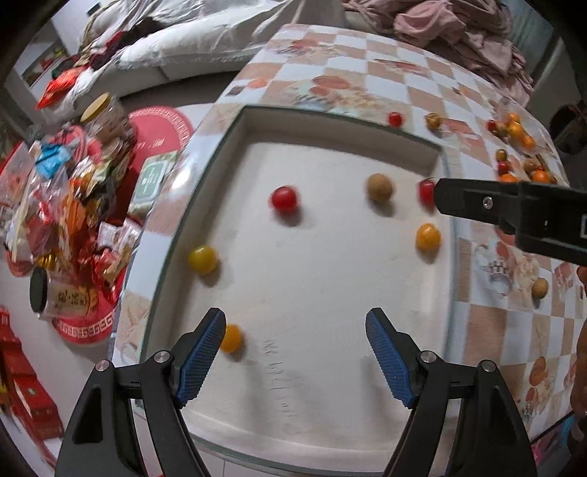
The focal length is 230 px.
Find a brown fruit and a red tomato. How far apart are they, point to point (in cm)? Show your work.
Brown fruit: at (380, 188), depth ≈ 17.1 cm
Red tomato: at (284, 197), depth ≈ 17.1 cm
Offset in the image plane ≈ 7.8 cm
Depth offset = 17.1 − 17.1 = 0.0 cm
Distance = √(offset in the image plane² + depth offset²) = √(7.8² + 0.0²) = 7.8 cm
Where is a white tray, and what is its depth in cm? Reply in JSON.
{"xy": [304, 400], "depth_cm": 14.1}
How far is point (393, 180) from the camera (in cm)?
19.8
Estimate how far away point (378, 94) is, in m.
0.244
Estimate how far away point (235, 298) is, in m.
0.166
